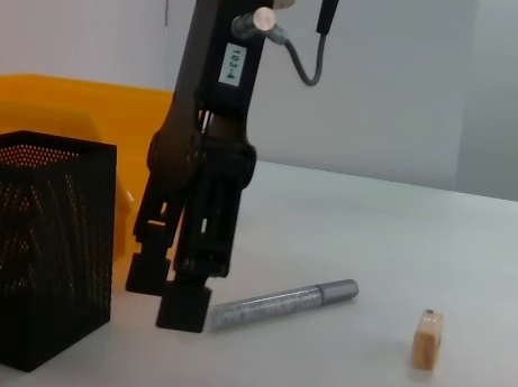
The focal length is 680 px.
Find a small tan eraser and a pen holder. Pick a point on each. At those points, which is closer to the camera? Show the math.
Small tan eraser: at (428, 335), depth ~ 38.2 cm
Pen holder: at (30, 195), depth ~ 33.9 cm
Comparison: 33.9 < 38.2
Answer: pen holder
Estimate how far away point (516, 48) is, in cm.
244.2
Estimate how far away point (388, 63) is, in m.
0.847
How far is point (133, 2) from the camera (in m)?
0.869
